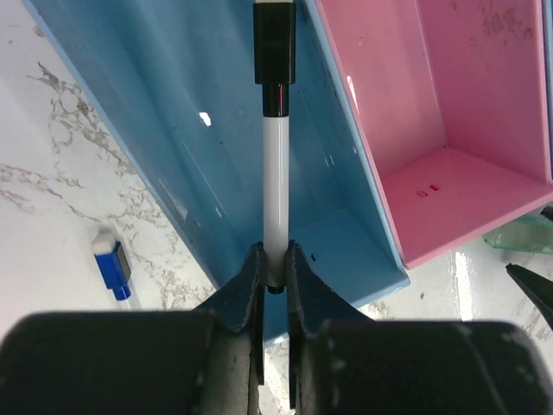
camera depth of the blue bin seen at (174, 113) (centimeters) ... 17.0
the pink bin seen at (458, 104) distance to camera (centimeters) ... 17.7
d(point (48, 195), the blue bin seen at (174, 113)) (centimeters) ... 8.0
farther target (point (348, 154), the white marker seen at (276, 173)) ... point (348, 154)
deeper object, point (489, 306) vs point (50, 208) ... point (489, 306)
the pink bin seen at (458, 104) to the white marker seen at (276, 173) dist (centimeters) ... 11.9
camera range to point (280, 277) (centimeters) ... 13.4
